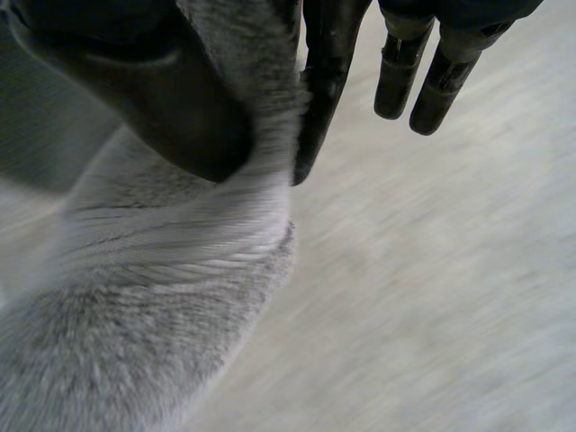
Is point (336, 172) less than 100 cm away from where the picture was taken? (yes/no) Yes
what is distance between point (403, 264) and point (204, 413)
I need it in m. Approximately 0.414 m
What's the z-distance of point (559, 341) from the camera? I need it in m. Approximately 0.630 m
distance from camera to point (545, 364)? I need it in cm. Approximately 61.9 cm
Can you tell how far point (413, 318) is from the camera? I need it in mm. Approximately 615 mm
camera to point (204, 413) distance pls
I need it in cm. Approximately 55.5 cm
